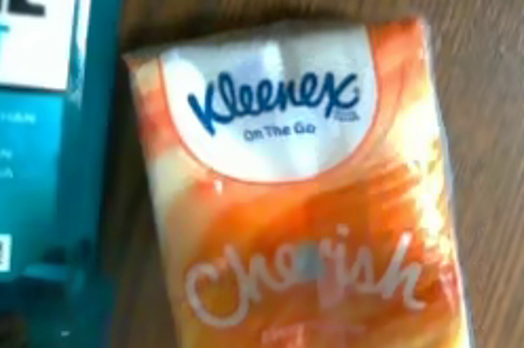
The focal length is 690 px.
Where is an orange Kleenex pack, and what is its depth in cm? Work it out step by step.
Position in the image: (294, 140)
Endpoints: (164, 262), (452, 214)
Size in the image = √((452 - 164)² + (262 - 214)²) = 292 px
Physical size ≈ 5.0 cm
Distance = focal length · physical size / size in the image = 690 · 5.0 / 292 = 11.8 cm
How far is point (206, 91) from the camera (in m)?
0.115
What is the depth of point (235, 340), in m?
0.118
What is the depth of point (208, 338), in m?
0.118
